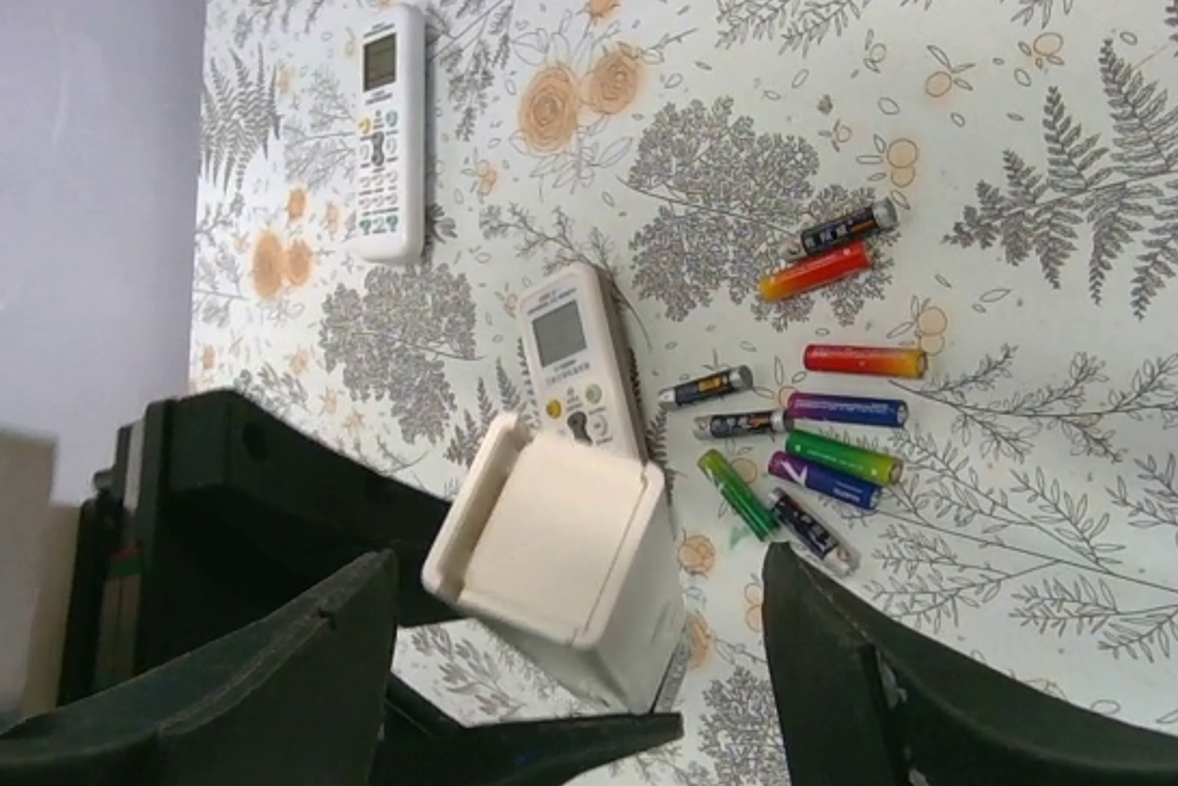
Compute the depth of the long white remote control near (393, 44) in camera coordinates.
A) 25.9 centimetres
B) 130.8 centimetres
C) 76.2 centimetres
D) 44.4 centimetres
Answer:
D
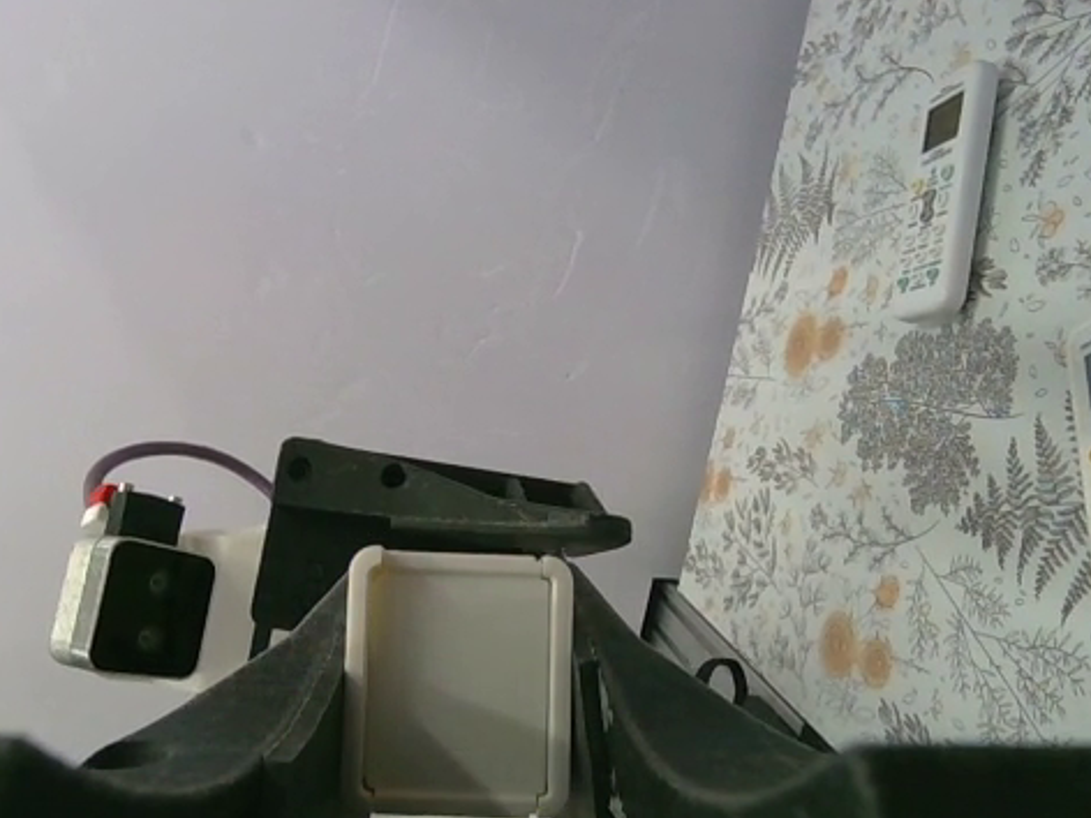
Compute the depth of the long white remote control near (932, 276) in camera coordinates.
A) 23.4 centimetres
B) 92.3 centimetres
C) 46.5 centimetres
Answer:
C
